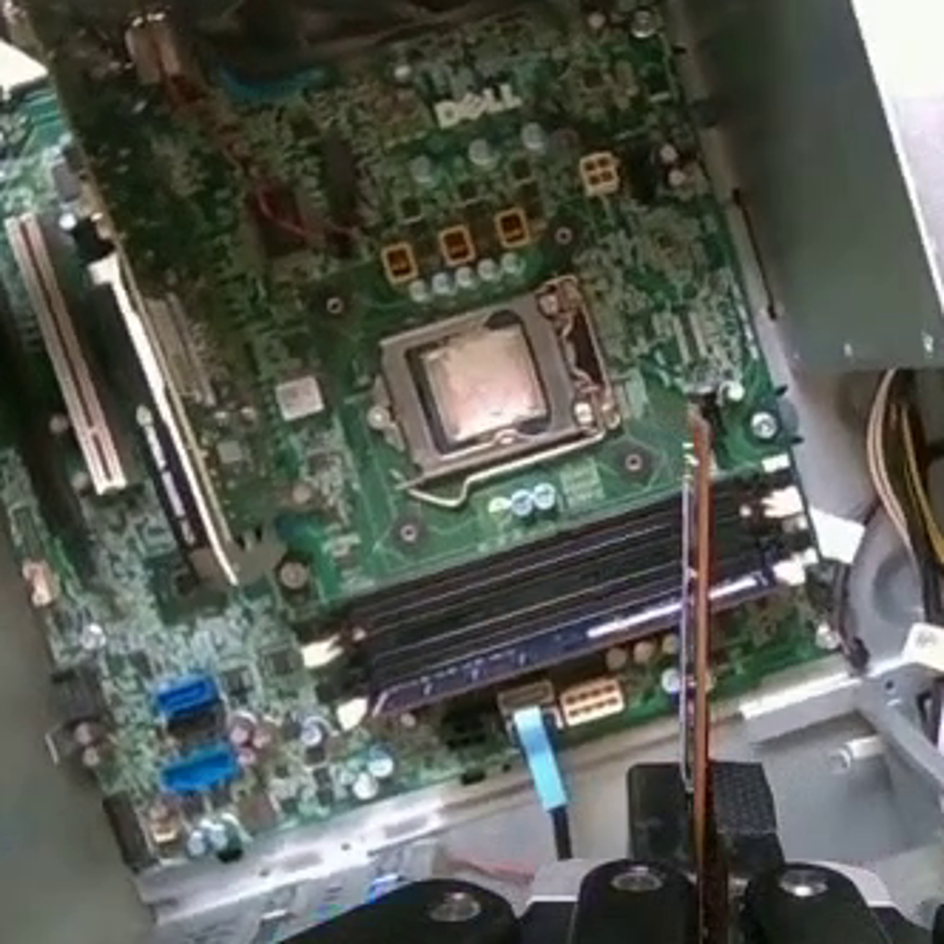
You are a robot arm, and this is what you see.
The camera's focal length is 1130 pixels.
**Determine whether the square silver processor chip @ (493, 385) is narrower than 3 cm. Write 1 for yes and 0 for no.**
0

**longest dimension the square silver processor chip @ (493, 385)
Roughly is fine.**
7 cm.

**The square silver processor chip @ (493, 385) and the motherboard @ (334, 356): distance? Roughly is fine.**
5 cm.

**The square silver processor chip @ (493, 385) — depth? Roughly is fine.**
35 cm.

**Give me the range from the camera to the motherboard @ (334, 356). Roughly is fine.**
35 cm.

